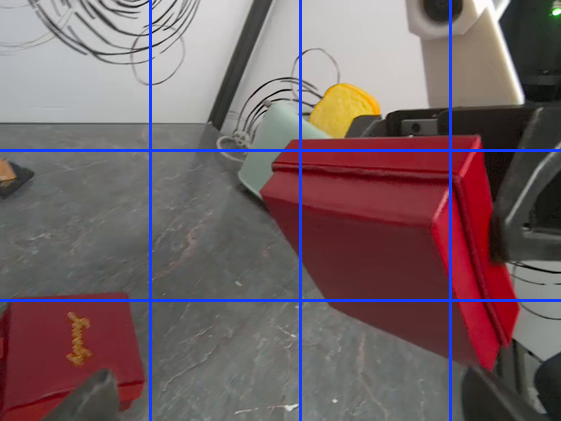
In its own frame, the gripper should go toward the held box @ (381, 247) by 3.2 cm to the right and 0.6 cm up.
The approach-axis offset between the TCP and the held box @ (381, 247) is 4.0 cm.
